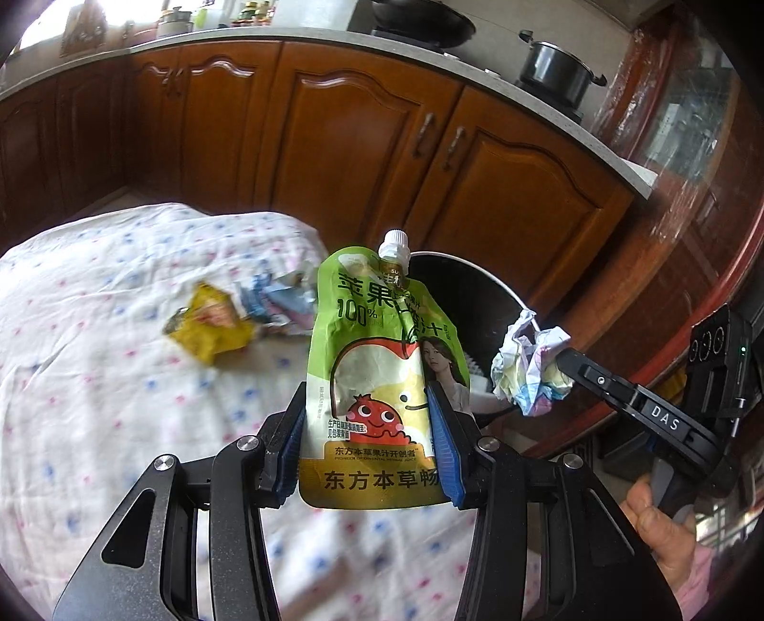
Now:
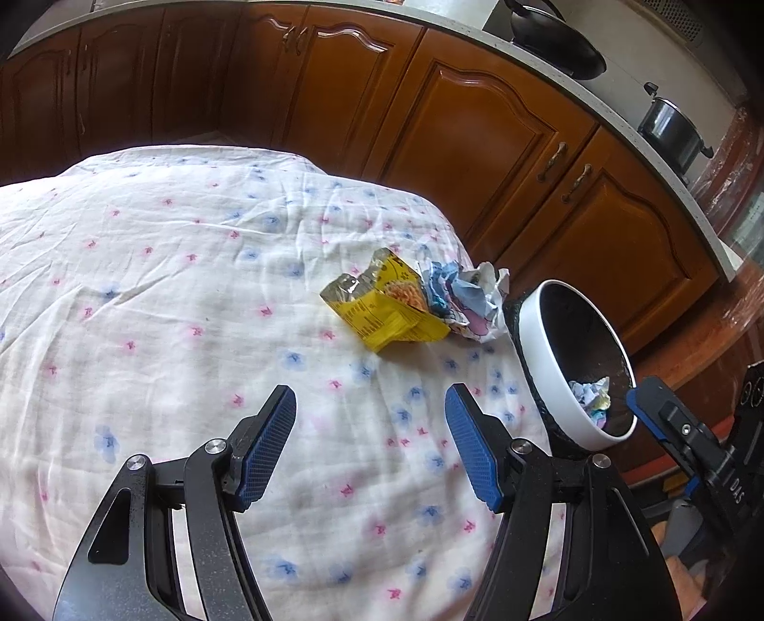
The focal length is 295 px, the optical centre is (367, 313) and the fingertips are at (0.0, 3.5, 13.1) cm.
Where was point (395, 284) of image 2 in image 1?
[201, 309]
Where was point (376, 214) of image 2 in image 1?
[220, 245]
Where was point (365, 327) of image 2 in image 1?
[192, 349]
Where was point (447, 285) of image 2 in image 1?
[265, 294]
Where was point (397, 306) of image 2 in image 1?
[201, 327]
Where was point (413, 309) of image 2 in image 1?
[213, 326]
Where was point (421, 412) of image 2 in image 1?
[255, 410]
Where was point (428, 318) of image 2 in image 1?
[227, 330]
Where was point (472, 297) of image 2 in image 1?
[286, 298]
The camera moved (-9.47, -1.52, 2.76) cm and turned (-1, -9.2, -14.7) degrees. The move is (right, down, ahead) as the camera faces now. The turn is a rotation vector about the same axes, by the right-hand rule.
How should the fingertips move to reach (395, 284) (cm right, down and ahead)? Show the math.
Match in image 1: (201, 309)
Lens distortion: too large to triangulate
Depth by eye ≈ 17.1 cm
Right of the camera = (x - centre x) · depth / focal length = (395 - 367) · 17.1 / 295 = 1.6 cm
Down from the camera = (y - centre y) · depth / focal length = (284 - 313) · 17.1 / 295 = -1.7 cm
From the fingertips = (right, down, depth) - fingertips = (1.6, -1.7, 17.1) - (0.0, 3.5, 13.1) = (1.6, -5.2, 4.0) cm
Between the fingers? no
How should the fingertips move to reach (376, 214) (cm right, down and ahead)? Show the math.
Match in image 1: (220, 245)
Lens distortion: too large to triangulate
Depth by eye ≈ 27.0 cm
Right of the camera ≈ 0.9 cm
Down from the camera ≈ -9.4 cm
From the fingertips = (right, down, depth) - fingertips = (0.9, -9.4, 27.0) - (0.0, 3.5, 13.1) = (0.9, -12.9, 13.9) cm
Between the fingers? no
